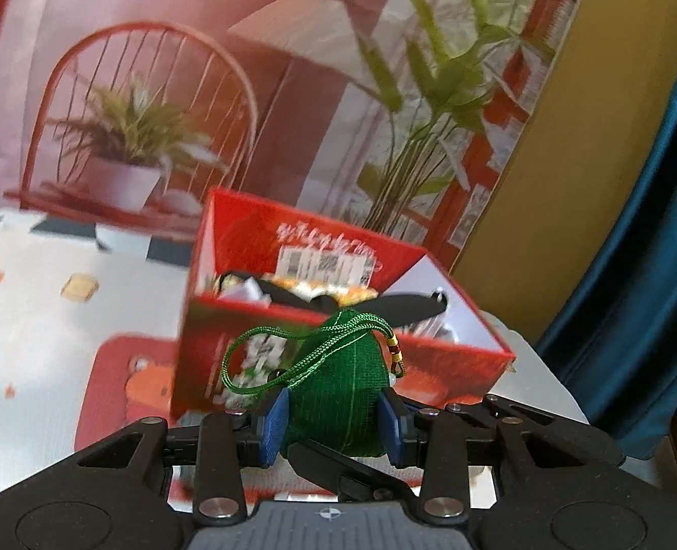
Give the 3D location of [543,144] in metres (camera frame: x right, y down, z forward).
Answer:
(0.444, -0.290, 0.711)

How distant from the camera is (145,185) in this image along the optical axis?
0.60 metres

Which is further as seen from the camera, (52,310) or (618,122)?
(618,122)

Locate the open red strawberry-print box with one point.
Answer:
(317, 316)

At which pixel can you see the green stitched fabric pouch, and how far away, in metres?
[338, 398], 0.146 metres

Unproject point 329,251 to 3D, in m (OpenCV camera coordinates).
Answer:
(-0.012, -0.030, 0.485)

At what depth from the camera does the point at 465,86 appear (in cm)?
64.3

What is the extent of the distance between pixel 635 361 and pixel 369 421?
63.2 cm

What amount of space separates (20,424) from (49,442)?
0.101ft

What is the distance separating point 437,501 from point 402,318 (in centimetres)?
29.8

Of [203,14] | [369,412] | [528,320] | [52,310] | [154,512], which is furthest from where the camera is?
[528,320]

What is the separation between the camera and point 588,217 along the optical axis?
710 millimetres

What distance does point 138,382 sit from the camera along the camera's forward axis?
296mm

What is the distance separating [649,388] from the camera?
472 millimetres

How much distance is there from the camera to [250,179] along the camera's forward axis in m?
0.65

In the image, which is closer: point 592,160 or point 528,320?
point 592,160

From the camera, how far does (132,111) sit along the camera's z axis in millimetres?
527

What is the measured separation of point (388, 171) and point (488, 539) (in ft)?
2.31

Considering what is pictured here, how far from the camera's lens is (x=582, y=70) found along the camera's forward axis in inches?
24.60
